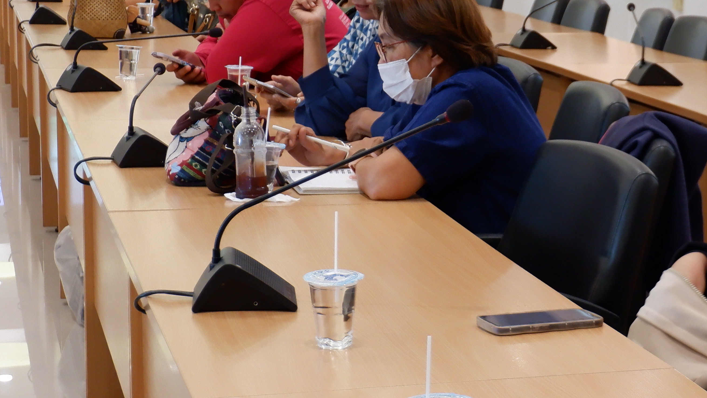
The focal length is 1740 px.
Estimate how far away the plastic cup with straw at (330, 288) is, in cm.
228.1
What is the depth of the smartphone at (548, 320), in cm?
238.7
